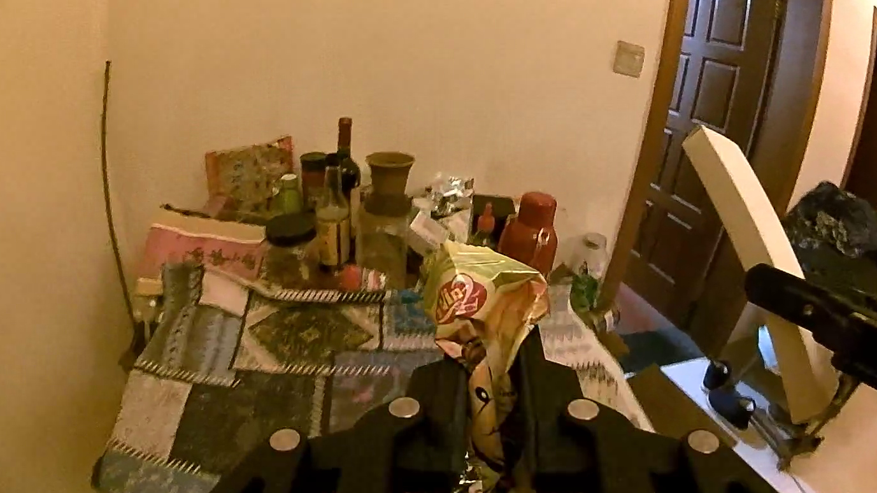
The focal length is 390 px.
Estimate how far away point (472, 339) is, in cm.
10.4
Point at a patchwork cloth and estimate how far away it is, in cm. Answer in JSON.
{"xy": [285, 335], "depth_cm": 52.8}
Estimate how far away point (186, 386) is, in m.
0.384
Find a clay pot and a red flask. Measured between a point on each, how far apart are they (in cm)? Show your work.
Clay pot: at (388, 172), depth: about 60.9 cm
Red flask: at (532, 233), depth: about 66.7 cm
Gap across the image: about 25.4 cm
Depth gap = 66.7 - 60.9 = 5.8 cm
Straight-line distance = sqrt(gap across the image^2 + depth gap^2) = sqrt(25.4^2 + 5.8^2) = 26.1 cm
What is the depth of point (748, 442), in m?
1.188
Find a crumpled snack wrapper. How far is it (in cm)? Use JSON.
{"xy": [486, 309], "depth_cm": 10.9}
